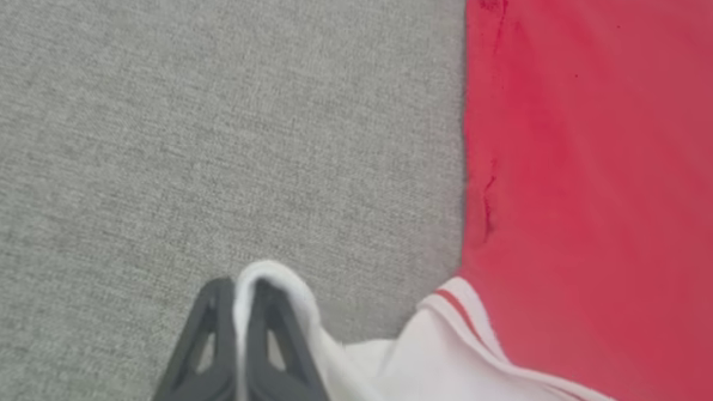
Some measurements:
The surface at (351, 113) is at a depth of 8 in.
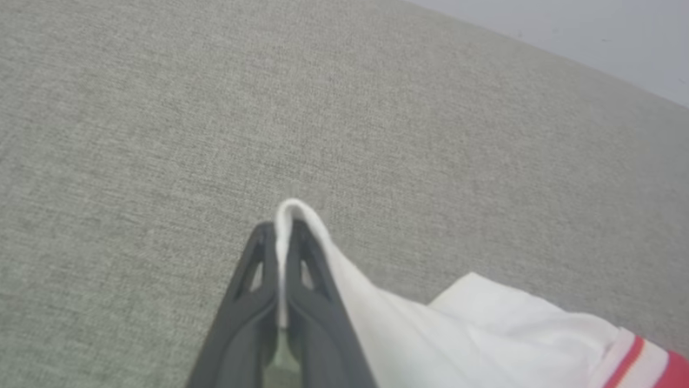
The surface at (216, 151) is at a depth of 6 in.
